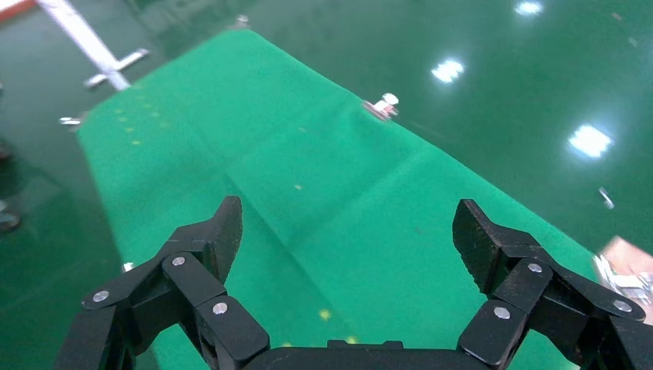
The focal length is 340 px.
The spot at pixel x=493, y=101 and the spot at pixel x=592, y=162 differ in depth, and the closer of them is the spot at pixel x=592, y=162.
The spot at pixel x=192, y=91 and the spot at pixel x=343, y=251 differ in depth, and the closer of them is the spot at pixel x=343, y=251.
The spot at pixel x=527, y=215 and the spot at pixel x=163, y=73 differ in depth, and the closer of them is the spot at pixel x=527, y=215.
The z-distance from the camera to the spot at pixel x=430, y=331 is 457 millimetres.
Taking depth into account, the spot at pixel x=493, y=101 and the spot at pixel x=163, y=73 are 922 millimetres apart.
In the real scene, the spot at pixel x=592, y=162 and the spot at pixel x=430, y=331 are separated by 365 millimetres, point to point.
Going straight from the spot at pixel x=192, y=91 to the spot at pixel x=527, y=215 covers 855 millimetres.
